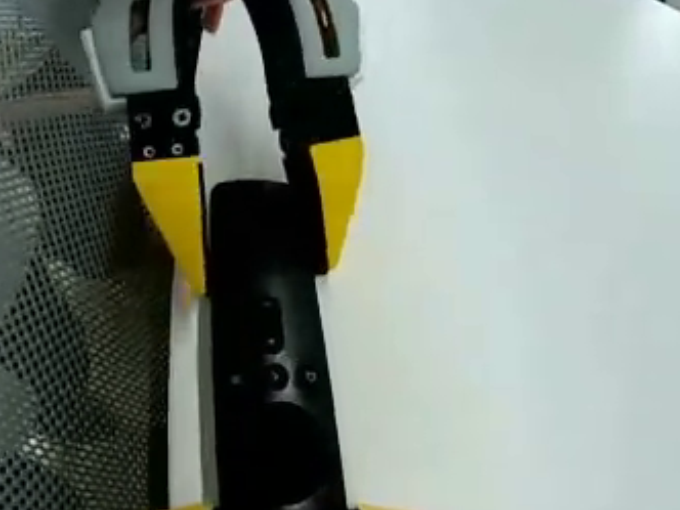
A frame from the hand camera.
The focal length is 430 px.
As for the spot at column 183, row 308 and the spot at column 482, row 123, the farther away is the spot at column 482, row 123.
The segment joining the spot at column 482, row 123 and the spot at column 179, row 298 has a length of 19.4 centimetres.
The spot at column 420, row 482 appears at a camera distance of 13.1 centimetres.
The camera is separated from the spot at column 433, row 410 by 14.6 centimetres.
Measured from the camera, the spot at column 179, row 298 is 16.3 centimetres away.
